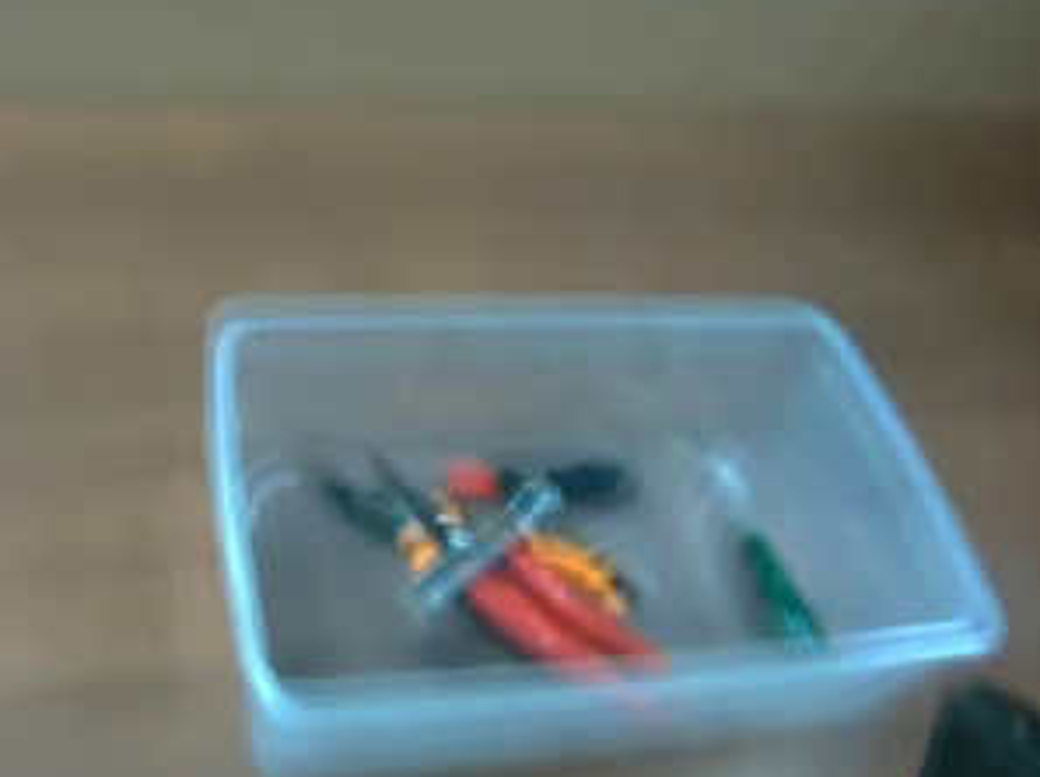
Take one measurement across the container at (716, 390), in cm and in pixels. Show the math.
Real span ≈ 20.1 cm
Opposite edges: (584, 299), (625, 749)
Span in the image = sqrt((625 - 584)^2 + (749 - 299)^2) = 452 px
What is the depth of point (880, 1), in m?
0.80
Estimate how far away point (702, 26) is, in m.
0.78
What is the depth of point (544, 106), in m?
0.79
